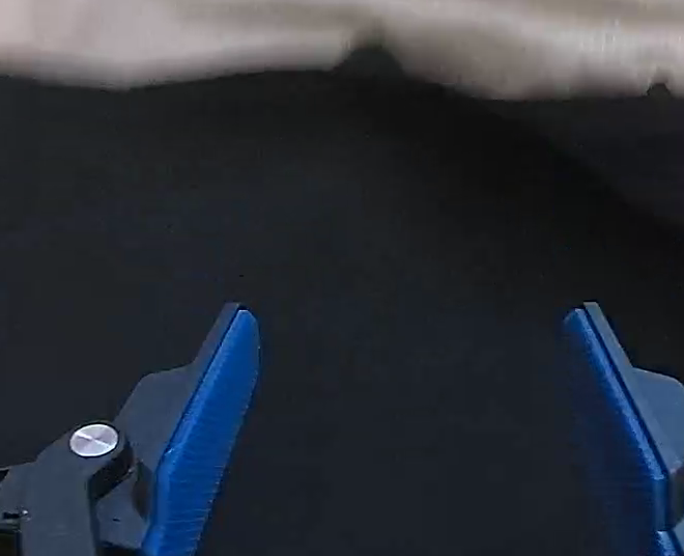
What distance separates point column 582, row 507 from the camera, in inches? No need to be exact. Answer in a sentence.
The distance between the lens and point column 582, row 507 is 6 in.
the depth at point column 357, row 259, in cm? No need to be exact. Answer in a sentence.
In this image, the depth of point column 357, row 259 is roughly 17 cm.
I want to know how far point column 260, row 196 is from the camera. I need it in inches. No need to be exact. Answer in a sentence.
Point column 260, row 196 lies at roughly 7 in from the camera.
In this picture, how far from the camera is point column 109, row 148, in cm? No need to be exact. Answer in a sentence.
From the lens, point column 109, row 148 is about 18 cm away.
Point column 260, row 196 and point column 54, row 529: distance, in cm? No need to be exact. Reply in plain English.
Straight-line distance, point column 260, row 196 to point column 54, row 529: 13 cm.
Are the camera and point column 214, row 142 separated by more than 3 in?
Yes.
